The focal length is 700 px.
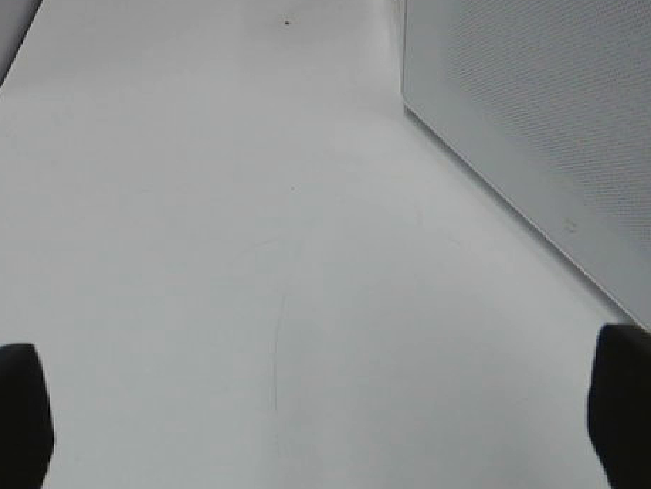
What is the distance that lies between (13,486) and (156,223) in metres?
0.40

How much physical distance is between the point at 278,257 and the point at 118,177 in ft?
0.49

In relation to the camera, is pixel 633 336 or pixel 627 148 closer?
pixel 633 336

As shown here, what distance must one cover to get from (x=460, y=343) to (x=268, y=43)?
34.4 centimetres

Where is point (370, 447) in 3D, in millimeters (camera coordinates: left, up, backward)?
(-24, -109, -379)

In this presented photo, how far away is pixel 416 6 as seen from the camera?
473mm

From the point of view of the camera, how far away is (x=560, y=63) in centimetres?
37.2

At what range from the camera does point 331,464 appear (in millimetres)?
374

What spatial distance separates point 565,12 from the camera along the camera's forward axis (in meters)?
0.35

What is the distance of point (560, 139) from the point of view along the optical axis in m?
0.40

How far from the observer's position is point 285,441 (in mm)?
384

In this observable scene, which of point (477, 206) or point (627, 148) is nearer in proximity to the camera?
point (627, 148)

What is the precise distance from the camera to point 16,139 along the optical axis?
562 millimetres

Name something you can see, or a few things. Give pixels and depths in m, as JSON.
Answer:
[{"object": "perforated door panel", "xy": [606, 107], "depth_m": 0.358}]

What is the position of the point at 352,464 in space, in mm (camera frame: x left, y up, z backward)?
(-14, -116, -374)

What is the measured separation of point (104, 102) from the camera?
1.923 ft

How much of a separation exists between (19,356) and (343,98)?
19.00 inches

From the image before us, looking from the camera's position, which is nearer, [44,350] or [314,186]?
[44,350]
